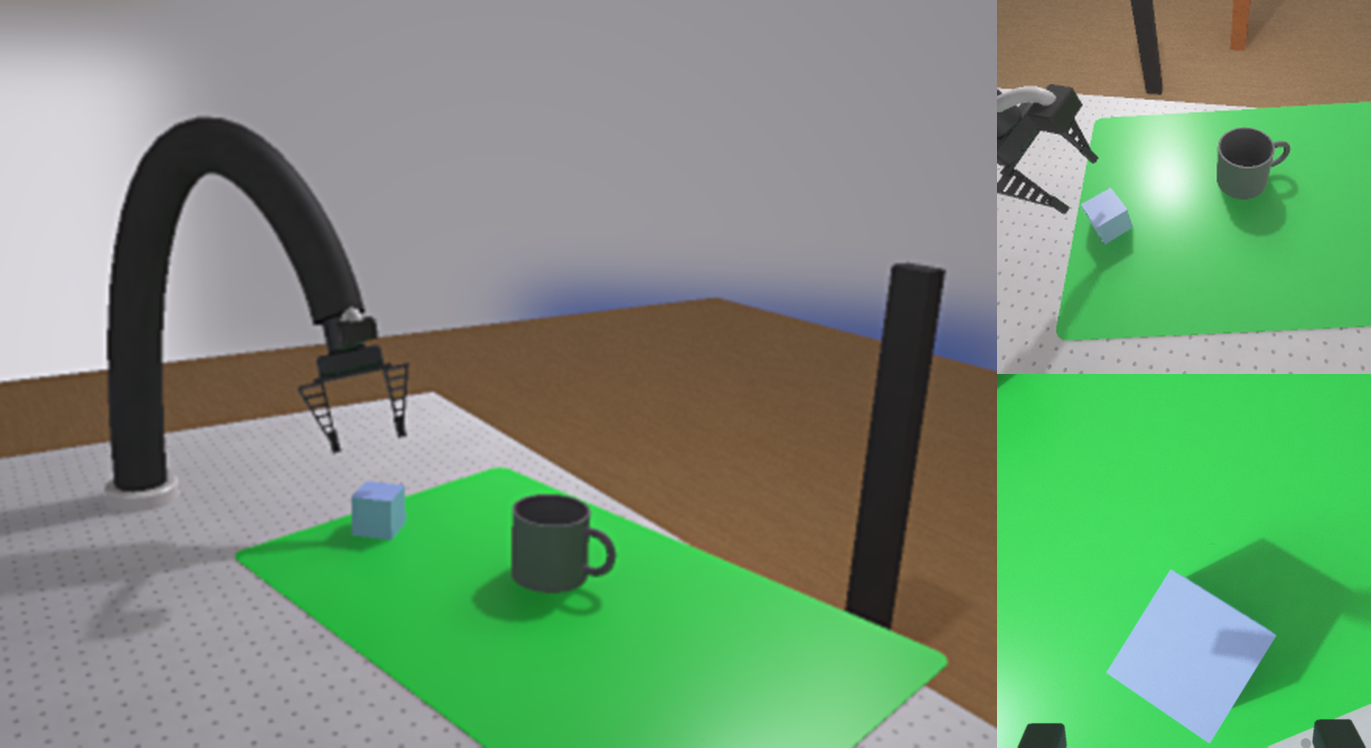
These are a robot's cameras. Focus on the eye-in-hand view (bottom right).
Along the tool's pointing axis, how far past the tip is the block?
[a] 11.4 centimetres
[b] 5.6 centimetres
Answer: b
